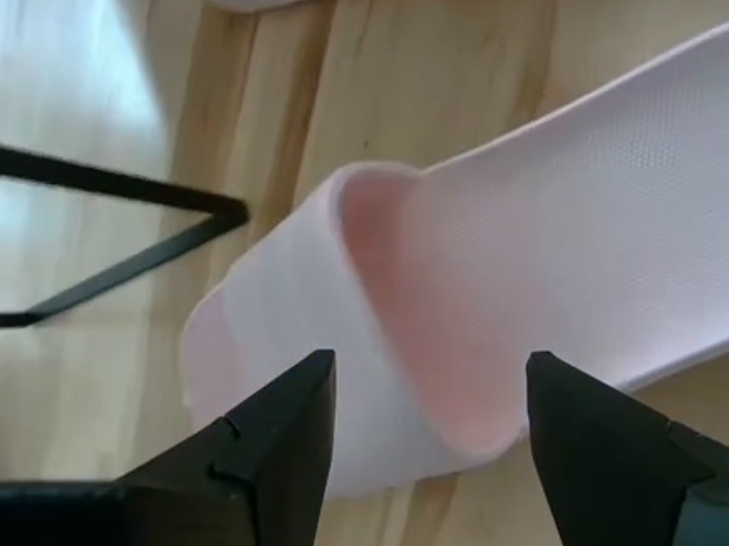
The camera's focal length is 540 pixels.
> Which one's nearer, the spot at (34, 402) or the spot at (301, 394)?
spot at (301, 394)
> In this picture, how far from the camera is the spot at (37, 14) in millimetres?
368
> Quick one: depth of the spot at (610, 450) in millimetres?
68
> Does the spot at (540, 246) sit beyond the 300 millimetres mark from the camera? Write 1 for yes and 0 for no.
0
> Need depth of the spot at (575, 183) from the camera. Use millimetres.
159
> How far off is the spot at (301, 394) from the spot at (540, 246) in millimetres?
105
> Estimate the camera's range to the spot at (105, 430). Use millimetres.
308
